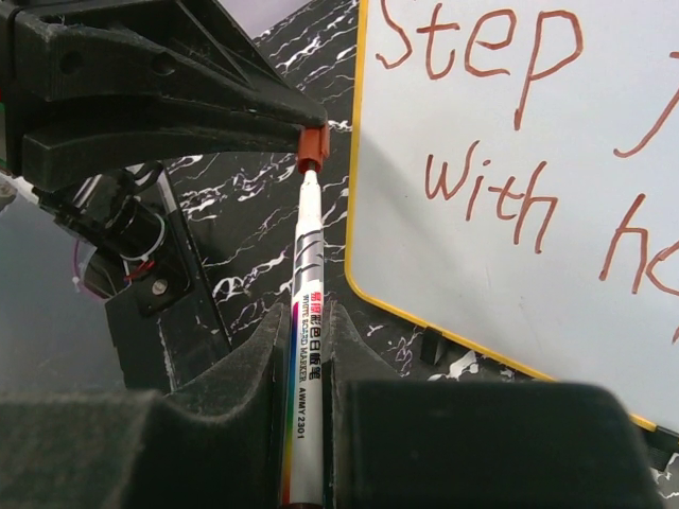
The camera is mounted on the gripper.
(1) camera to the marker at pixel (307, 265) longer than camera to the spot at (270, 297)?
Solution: No
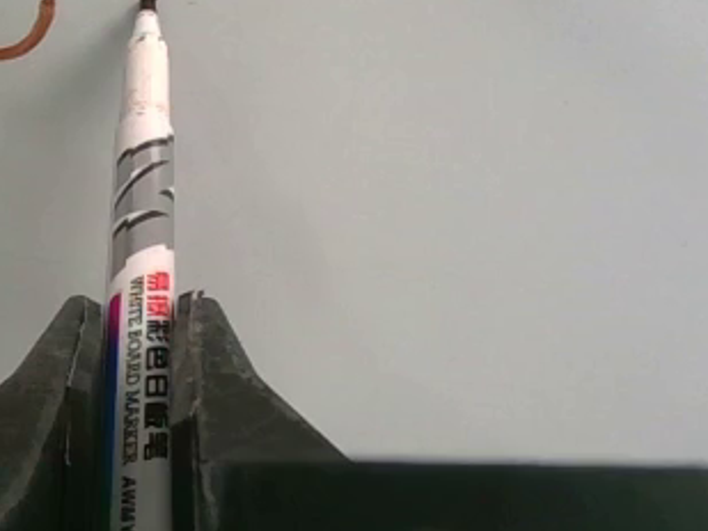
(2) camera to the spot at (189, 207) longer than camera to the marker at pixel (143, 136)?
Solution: Yes
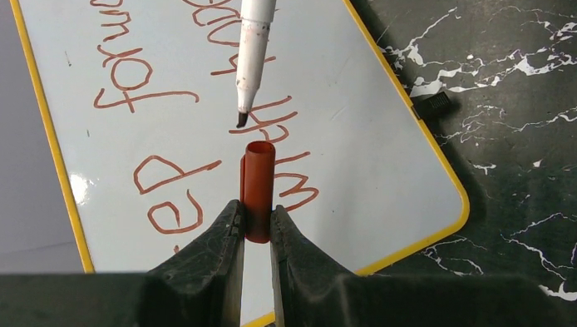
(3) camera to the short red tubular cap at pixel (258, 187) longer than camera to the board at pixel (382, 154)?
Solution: No
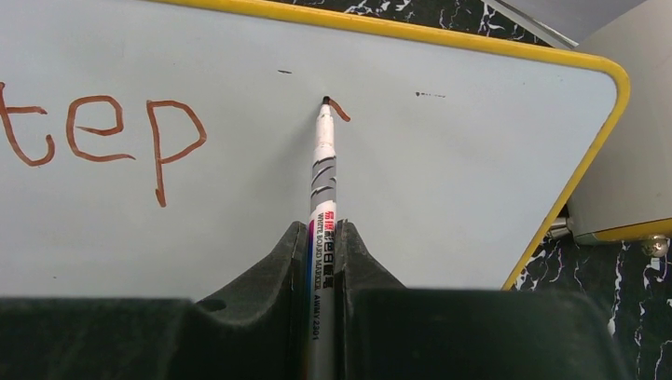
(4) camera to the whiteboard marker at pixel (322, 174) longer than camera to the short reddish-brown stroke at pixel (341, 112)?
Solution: No
